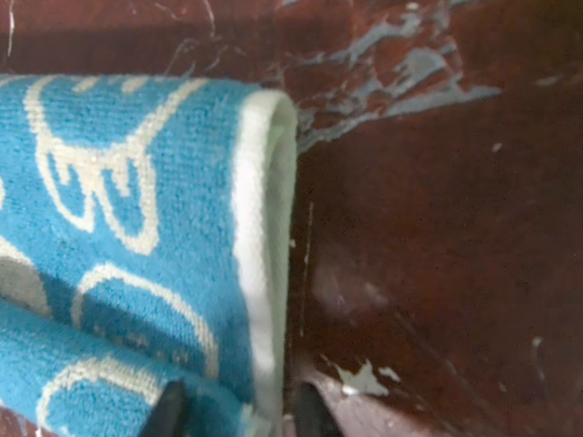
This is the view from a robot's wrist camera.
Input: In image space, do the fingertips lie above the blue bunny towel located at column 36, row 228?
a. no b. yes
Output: a. no
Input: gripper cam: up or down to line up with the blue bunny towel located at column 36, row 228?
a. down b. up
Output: b. up
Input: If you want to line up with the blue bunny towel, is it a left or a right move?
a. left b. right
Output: a. left
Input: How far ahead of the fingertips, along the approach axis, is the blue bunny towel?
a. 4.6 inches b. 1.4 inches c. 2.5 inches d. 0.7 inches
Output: b. 1.4 inches
